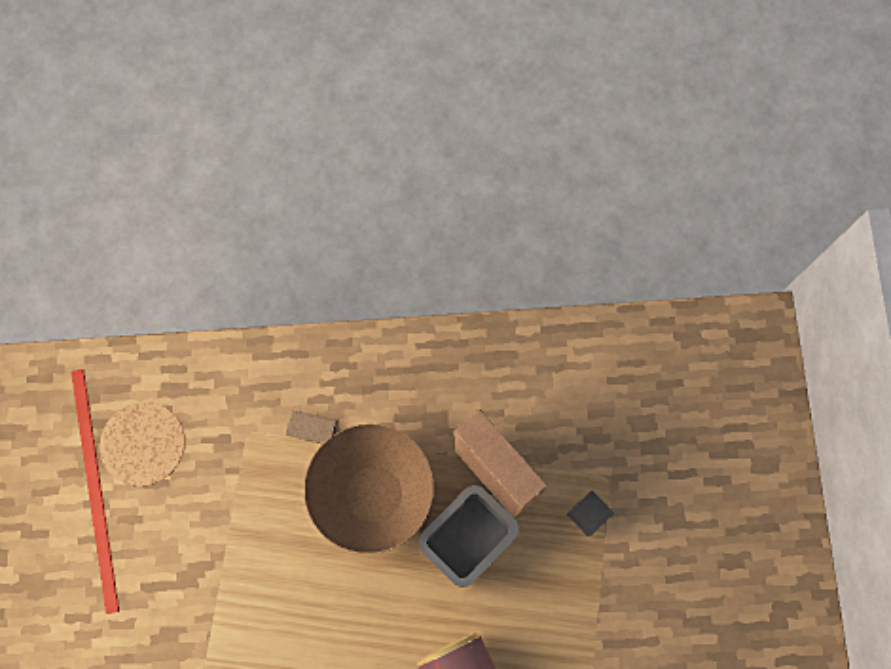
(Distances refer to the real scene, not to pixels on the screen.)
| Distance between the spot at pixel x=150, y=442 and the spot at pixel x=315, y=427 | 0.193m |
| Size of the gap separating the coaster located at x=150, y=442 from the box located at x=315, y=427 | 0.119m |
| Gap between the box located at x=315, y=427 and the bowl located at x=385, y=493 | 0.023m |
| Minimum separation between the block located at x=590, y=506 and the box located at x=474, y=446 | 0.037m |
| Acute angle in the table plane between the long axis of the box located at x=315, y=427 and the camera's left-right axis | 14 degrees |
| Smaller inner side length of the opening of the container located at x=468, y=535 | 0.058m |
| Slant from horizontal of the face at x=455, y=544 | 0 degrees |
